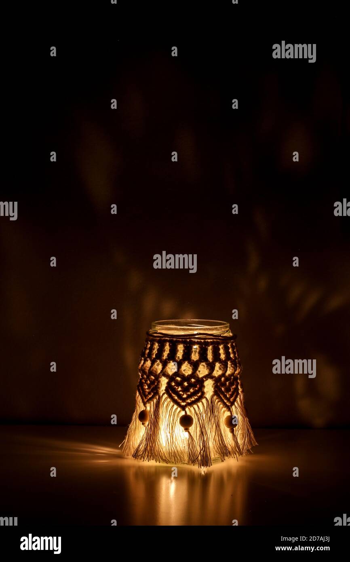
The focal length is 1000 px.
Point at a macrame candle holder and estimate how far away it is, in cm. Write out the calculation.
Position in the image: (189, 396)
Endpoints: (185, 463), (194, 321)
Size in the image = sqrt((194 - 185)**2 + (463 - 321)**2) = 142 px
Actual size ~ 12.5 cm
Distance = focal length * actual size / size in the image = 1000 * 12.5 / 142 = 88.0 cm
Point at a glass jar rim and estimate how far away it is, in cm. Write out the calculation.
Position in the image: (190, 327)
Endpoints: (152, 326), (229, 328)
Size in the image = sqrt((229 - 152)**2 + (328 - 326)**2) = 77 px
Actual size ~ 7.0 cm
Distance = focal length * actual size / size in the image = 1000 * 7.0 / 77 = 90.9 cm
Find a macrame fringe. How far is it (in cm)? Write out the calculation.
Position in the image: (191, 440)
Endpoints: (126, 435), (252, 432)
Size in the image = sqrt((252 - 126)**2 + (435 - 432)**2) = 126 px
Actual size ~ 11.0 cm
Distance = focal length * actual size / size in the image = 1000 * 11.0 / 126 = 87.3 cm
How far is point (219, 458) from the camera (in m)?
0.888
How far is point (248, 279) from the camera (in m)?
0.991
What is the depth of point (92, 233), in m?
0.999
